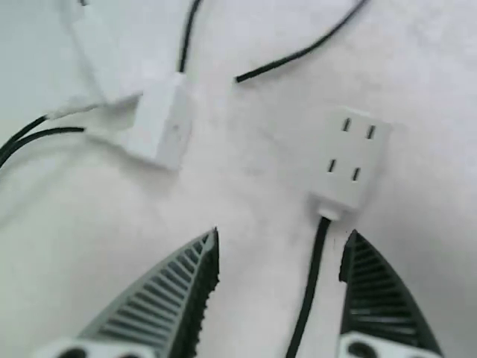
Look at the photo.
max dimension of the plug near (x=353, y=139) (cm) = 5.2
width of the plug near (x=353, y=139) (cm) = 2.8
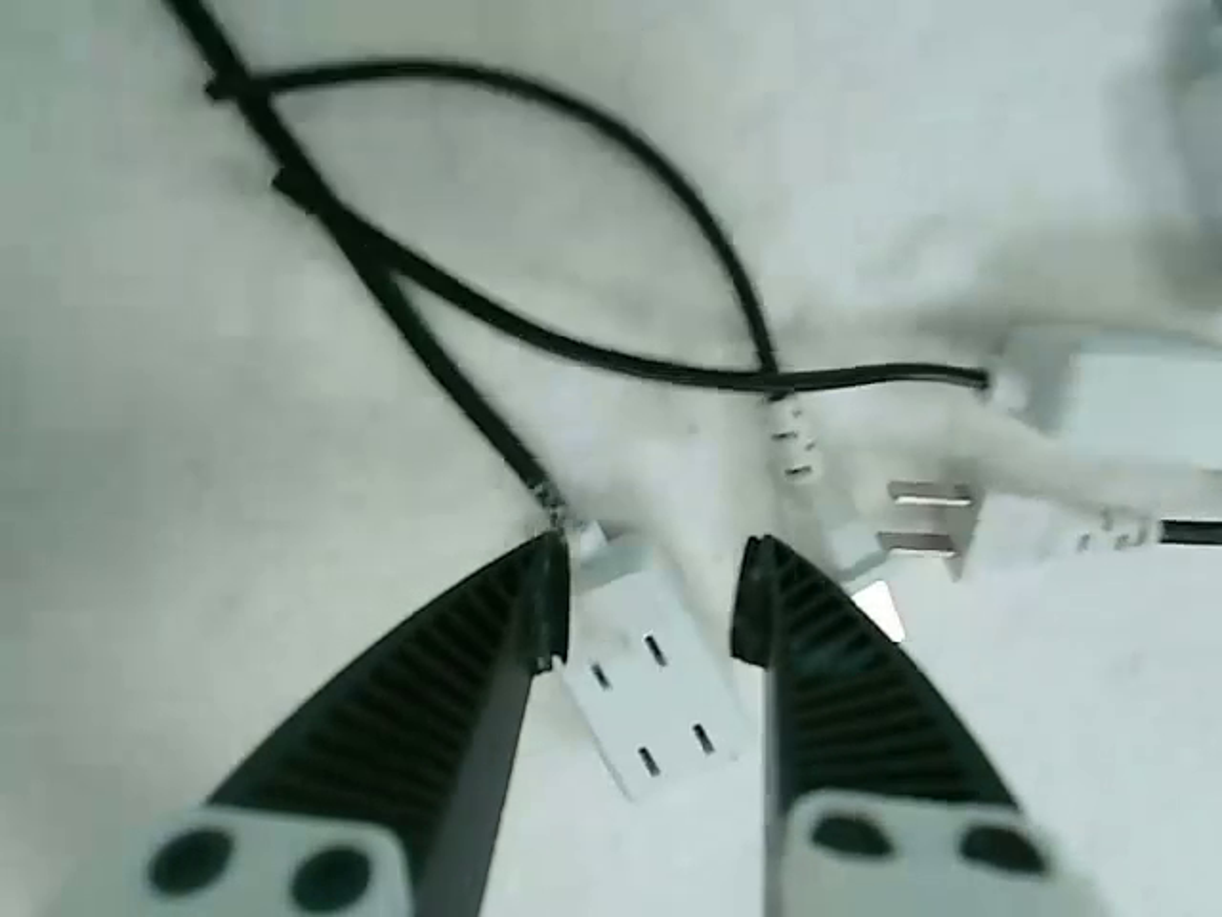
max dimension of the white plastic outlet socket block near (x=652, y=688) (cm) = 4.7
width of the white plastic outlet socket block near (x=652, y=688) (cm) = 2.7
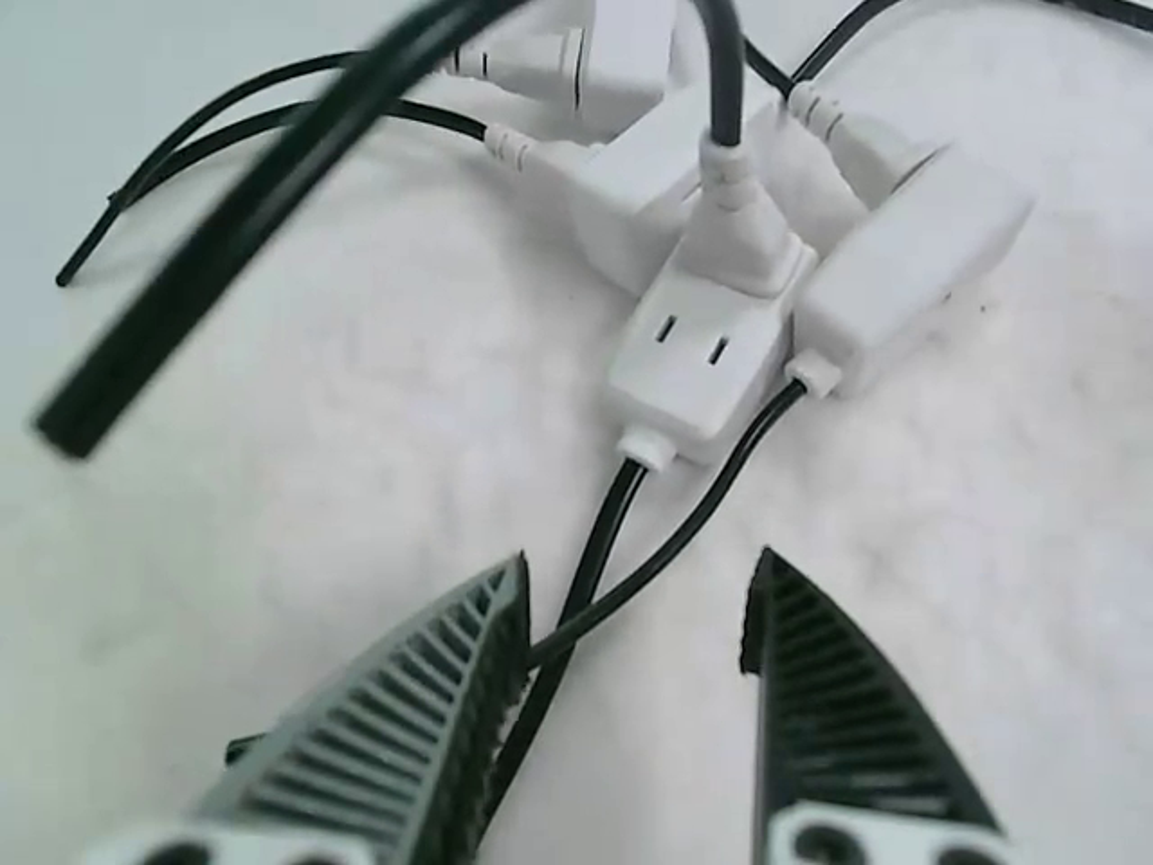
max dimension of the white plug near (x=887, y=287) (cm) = 4.9
